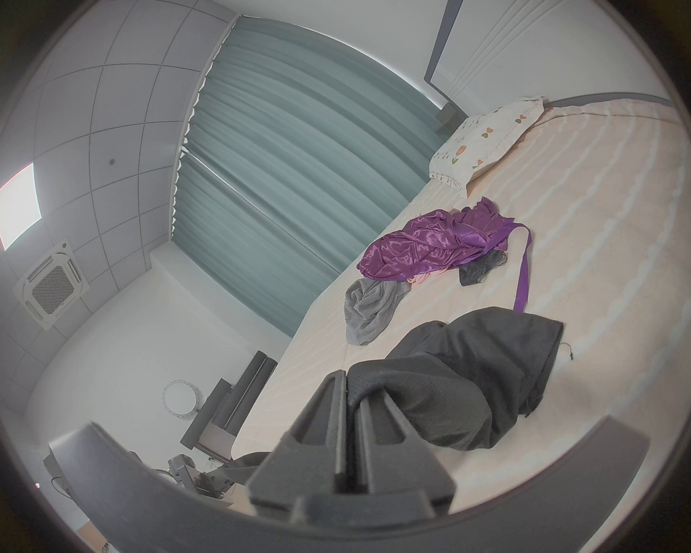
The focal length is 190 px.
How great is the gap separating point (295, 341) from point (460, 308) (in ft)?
4.007

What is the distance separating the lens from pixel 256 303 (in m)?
2.648

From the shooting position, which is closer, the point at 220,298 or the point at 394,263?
the point at 394,263

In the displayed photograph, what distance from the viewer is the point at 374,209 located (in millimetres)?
1540

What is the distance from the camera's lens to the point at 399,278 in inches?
18.94

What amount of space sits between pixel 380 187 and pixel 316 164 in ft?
1.902

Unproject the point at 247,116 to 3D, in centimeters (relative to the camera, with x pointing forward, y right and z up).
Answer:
(127.3, -90.5, 148.8)

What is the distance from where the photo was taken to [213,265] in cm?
245.4

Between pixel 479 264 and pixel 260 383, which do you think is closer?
pixel 479 264

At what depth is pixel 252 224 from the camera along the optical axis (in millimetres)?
1904

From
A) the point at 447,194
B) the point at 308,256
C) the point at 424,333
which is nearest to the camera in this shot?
the point at 424,333

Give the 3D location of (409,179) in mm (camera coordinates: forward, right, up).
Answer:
(1342, 513, 777)

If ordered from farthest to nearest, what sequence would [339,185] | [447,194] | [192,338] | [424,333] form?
[192,338]
[339,185]
[447,194]
[424,333]

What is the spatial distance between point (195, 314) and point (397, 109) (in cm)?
354.3

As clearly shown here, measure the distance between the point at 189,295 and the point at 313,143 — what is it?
2.653 m

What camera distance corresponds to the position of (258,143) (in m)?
1.410

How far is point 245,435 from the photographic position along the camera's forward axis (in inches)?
28.72

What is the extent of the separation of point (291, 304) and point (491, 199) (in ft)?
7.916

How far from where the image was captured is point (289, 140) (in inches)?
53.37

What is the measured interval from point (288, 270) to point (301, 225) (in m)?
0.607

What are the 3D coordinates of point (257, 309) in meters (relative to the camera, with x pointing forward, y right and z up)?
(2.718, -1.362, -0.509)

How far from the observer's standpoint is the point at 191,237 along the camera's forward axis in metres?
2.274

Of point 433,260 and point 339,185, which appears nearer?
point 433,260
